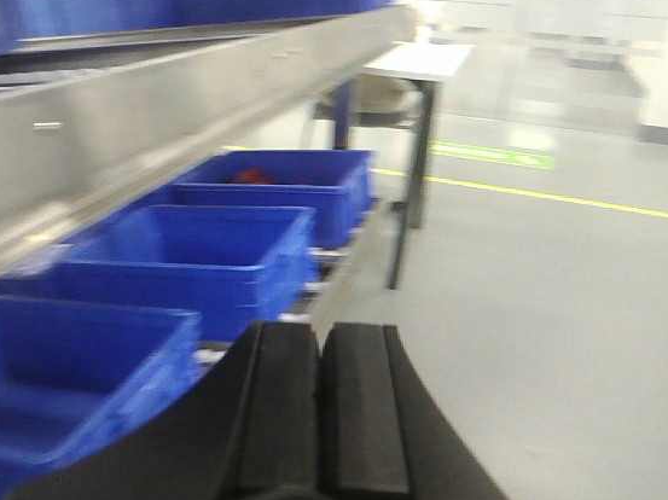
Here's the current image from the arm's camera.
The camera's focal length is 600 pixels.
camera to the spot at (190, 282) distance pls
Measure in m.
Along the camera's viewing axis, the spot at (190, 282) is 0.997 m out.
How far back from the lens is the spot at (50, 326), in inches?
The camera is separated from the spot at (50, 326) by 38.2 in.
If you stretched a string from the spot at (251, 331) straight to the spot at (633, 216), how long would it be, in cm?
Going straight from the spot at (251, 331) to the spot at (633, 216) covers 345.6 cm.
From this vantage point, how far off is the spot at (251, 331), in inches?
Seen from the camera, the spot at (251, 331) lies at a depth of 4.6 in.
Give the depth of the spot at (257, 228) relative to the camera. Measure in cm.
The spot at (257, 228) has a depth from the camera of 120.0 cm.
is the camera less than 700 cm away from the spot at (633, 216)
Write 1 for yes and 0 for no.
1
